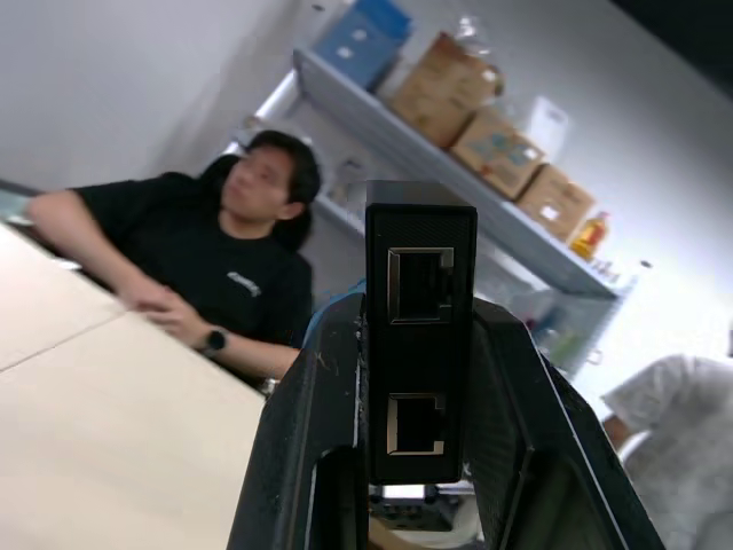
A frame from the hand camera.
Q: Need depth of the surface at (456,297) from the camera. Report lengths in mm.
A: 84 millimetres
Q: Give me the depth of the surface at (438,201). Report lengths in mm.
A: 83 millimetres
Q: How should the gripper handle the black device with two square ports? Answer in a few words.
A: Grip its sides gently, keeping ports clear.
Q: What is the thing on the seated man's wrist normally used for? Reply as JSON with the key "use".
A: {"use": "telling the time"}
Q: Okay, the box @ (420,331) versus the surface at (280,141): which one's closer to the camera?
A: the box @ (420,331)
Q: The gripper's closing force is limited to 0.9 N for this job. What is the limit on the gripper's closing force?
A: 0.9 N
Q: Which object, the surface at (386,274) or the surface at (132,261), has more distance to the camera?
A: the surface at (132,261)
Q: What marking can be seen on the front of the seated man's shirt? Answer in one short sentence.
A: There is a small line of white lettering on the chest.
